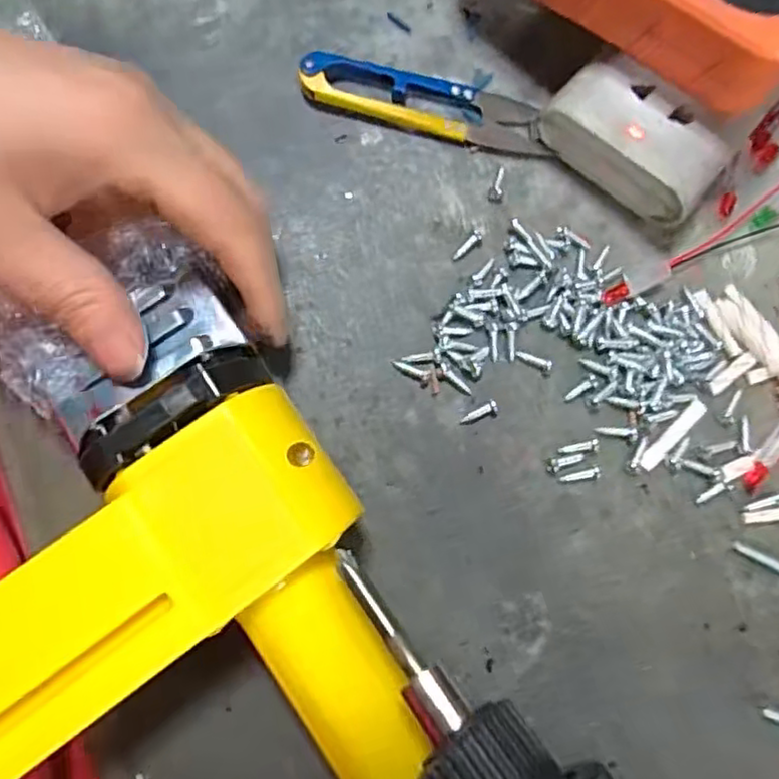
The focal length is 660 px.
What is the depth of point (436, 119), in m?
0.250
